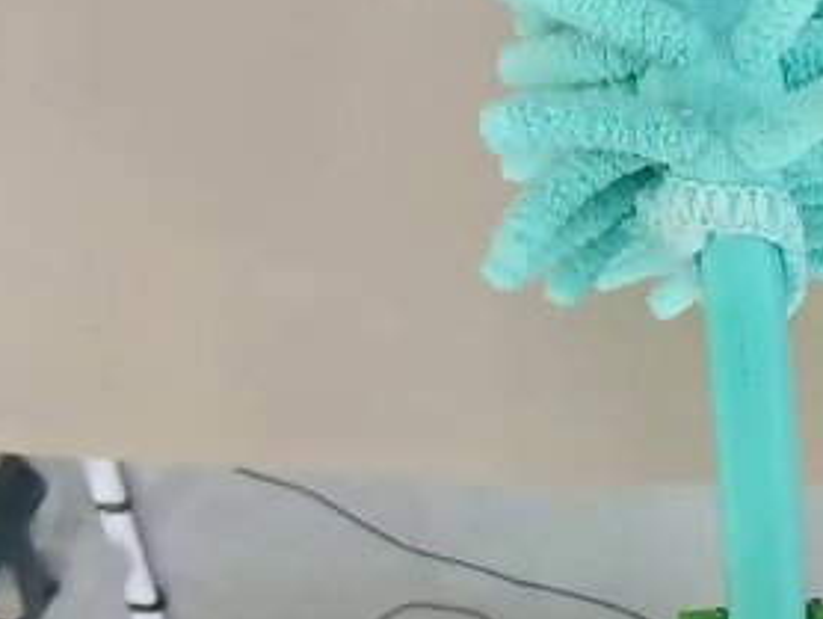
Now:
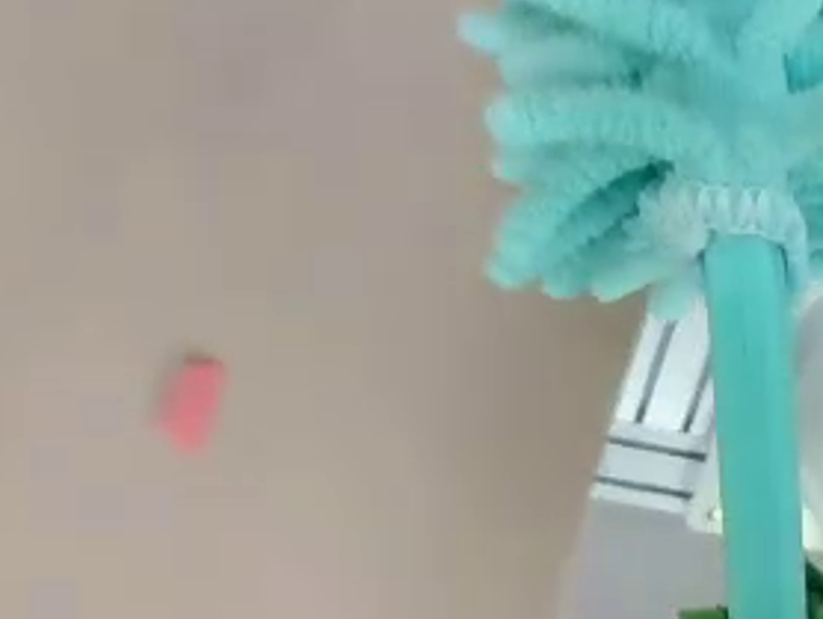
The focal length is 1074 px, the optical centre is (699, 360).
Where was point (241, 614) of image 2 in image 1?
[572, 360]
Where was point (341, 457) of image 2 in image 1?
hidden
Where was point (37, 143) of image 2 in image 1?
out of view
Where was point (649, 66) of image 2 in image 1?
moved
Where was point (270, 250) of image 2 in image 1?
out of view
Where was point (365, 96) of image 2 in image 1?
out of view
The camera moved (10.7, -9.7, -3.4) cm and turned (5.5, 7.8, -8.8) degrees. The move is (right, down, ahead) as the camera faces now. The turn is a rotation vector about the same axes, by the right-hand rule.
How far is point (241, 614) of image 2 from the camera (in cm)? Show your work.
Match in image 1: (572, 360)
Lens distortion: too large to triangulate
Depth by eye ≈ 49.9 cm
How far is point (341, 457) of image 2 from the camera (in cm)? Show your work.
Match in image 1: hidden, so can't triangulate
Depth by eye ≈ 46.4 cm
